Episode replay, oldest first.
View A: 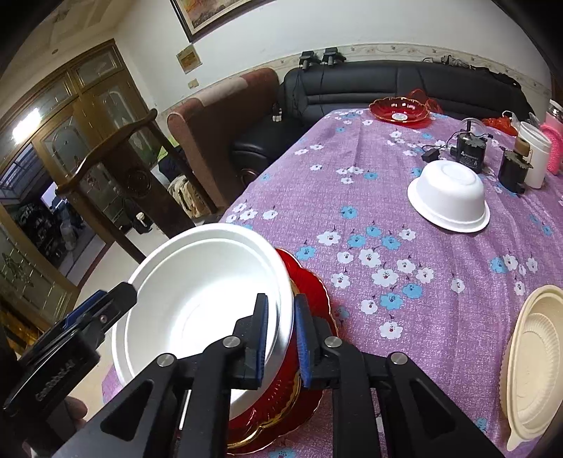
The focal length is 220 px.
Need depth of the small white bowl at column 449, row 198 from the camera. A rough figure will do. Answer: approx. 19 cm
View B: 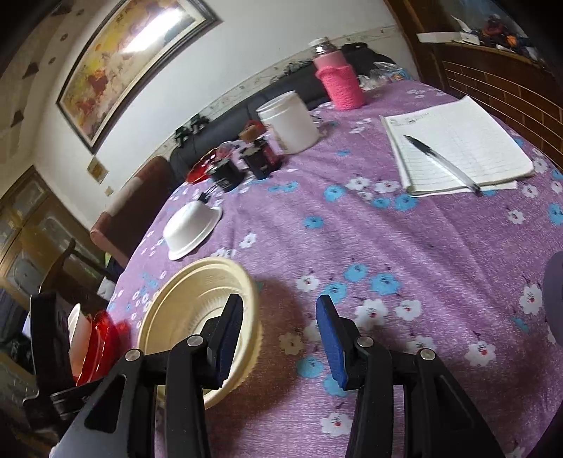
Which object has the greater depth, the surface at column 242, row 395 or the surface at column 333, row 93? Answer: the surface at column 333, row 93
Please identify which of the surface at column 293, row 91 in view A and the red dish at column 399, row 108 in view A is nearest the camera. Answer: the red dish at column 399, row 108 in view A
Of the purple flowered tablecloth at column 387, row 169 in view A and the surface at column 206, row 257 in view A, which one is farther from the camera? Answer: the purple flowered tablecloth at column 387, row 169 in view A
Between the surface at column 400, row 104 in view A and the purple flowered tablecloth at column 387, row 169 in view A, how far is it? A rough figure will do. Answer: approx. 33 cm
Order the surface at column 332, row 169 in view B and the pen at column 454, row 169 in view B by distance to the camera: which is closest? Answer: the pen at column 454, row 169 in view B
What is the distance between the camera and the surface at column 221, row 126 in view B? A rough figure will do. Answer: approx. 133 cm
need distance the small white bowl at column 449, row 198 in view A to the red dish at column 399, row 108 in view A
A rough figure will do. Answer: approx. 42 cm
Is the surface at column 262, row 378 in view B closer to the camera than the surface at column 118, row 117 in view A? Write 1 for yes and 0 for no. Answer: 1
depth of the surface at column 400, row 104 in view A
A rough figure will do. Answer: approx. 43 cm
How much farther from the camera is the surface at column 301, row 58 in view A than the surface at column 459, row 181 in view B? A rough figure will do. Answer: 96 cm
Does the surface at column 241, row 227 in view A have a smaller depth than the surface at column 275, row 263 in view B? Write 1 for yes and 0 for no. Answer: 1
